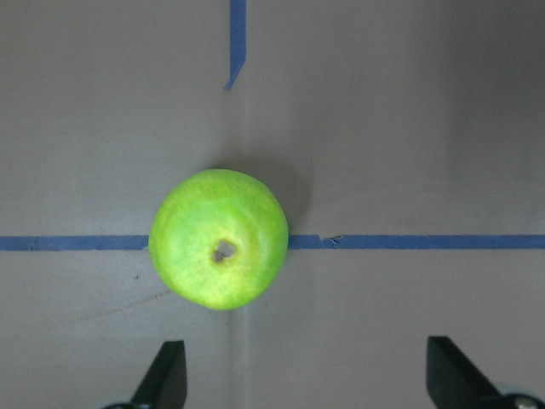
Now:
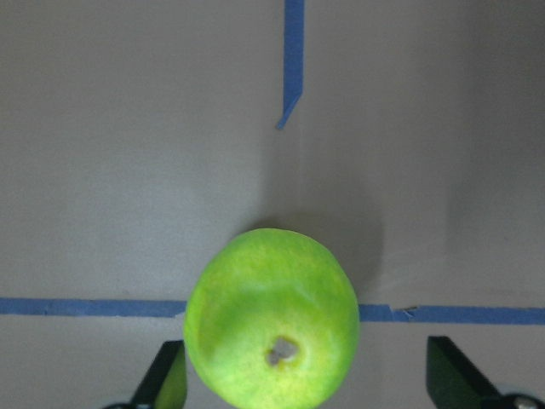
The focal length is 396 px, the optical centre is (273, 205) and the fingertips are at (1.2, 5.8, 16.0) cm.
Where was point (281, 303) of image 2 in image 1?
[222, 214]
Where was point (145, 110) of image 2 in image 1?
[114, 74]
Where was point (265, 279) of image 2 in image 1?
[210, 197]
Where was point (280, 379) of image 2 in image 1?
[223, 273]
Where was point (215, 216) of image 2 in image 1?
[175, 162]
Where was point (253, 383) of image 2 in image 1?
[202, 277]
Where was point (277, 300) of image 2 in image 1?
[219, 211]
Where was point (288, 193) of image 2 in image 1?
[235, 143]
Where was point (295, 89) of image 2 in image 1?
[239, 56]
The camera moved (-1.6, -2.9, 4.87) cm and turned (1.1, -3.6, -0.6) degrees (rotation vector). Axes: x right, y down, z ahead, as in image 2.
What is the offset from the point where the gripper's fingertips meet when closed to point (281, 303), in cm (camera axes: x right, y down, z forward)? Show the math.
Same point in image 1: (222, 214)
Lens distortion: small
Corrected for the turn = (222, 214) rotated by (-1.1, 3.6, 0.6) degrees = (247, 221)
Disparity in y = 221 − 303 = -82 px
Pixels from centre = 221 − 205 = 16 px
Depth = (focal length × move down − pixels from centre × move ahead) ÷ disparity = (396 × (-2.9) − 16 × 4.87) ÷ (-82) = (-1148.4 − 77.92) ÷ (-82) = -1226.32 ÷ (-82) = 15.0 cm
Right of the camera = (x − centre x) × depth ÷ focal length = (281 − 273) × 15.0 ÷ 396 = 0.3 cm
Down from the camera = (y − centre y) × depth ÷ focal length = (303 − 205) × 15.0 ÷ 396 = 3.7 cm
Offset = (right, down, depth) − fingertips = (0.3, 3.7, 15.0) − (1.2, 5.8, 16.0) = (-0.9, -2.1, -1.0) cm
Between the fingers? no
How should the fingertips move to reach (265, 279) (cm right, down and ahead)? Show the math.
Same point in image 1: (210, 197)
Lens distortion: small
Corrected for the turn = (210, 197) rotated by (-1.1, 3.6, 0.6) degrees = (235, 204)
Disparity in y = 204 − 279 = -75 px
Pixels from centre = 204 − 205 = -1 px
Depth = (focal length × move down − pixels from centre × move ahead) ÷ disparity = (396 × (-2.9) − (-1) × 4.87) ÷ (-75) = (-1148.4 − (-4.87)) ÷ (-75) = -1143.53 ÷ (-75) = 15.2 cm
Right of the camera = (x − centre x) × depth ÷ focal length = (265 − 273) × 15.2 ÷ 396 = -0.3 cm
Down from the camera = (y − centre y) × depth ÷ focal length = (279 − 205) × 15.2 ÷ 396 = 2.8 cm
Offset = (right, down, depth) − fingertips = (-0.3, 2.8, 15.2) − (1.2, 5.8, 16.0) = (-1.5, -3.0, -0.8) cm
Between the fingers? no
